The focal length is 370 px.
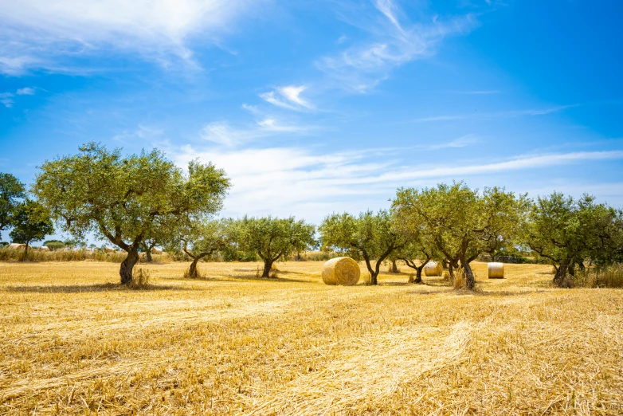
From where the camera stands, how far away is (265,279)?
3675cm

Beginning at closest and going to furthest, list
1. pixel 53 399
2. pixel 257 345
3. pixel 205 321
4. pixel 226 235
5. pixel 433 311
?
1. pixel 53 399
2. pixel 257 345
3. pixel 205 321
4. pixel 433 311
5. pixel 226 235

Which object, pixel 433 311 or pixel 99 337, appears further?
pixel 433 311

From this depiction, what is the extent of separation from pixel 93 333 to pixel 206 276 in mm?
27526

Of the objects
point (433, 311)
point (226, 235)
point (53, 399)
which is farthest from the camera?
point (226, 235)

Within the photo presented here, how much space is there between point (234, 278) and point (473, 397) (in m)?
31.5

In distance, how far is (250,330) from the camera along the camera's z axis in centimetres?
927

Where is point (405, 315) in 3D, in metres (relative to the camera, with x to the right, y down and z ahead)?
(2.96, 3.39, 11.60)

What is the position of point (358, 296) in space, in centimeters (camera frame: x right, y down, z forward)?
(218, 408, 1683)

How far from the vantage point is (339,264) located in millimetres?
28922

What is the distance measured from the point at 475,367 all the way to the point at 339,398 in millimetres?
2761

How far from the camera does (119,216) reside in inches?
808

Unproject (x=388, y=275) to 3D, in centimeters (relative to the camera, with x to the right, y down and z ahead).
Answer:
(962, 842, 4588)

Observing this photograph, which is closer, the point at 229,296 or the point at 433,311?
the point at 433,311

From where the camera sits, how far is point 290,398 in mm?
5164

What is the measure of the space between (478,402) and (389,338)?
11.4 ft

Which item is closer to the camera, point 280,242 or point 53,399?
point 53,399

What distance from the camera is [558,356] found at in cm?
700

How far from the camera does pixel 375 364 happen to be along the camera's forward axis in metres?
6.61

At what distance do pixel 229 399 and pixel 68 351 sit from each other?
4.21 meters

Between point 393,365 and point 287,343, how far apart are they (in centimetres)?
252

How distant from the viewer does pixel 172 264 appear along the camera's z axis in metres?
54.7

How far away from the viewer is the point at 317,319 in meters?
10.7
